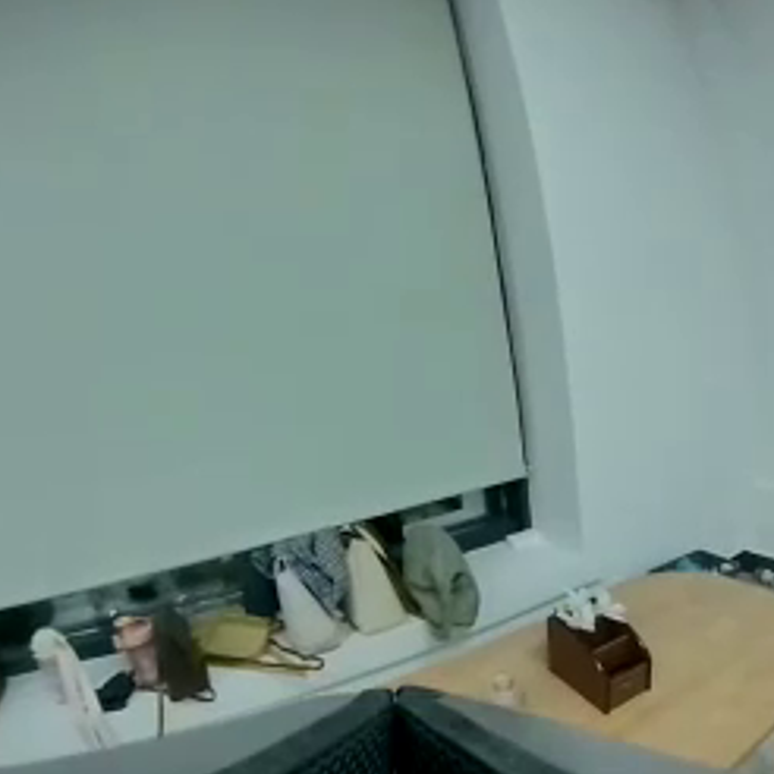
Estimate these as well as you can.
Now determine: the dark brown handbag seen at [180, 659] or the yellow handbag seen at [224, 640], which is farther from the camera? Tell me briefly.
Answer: The yellow handbag, by depth.
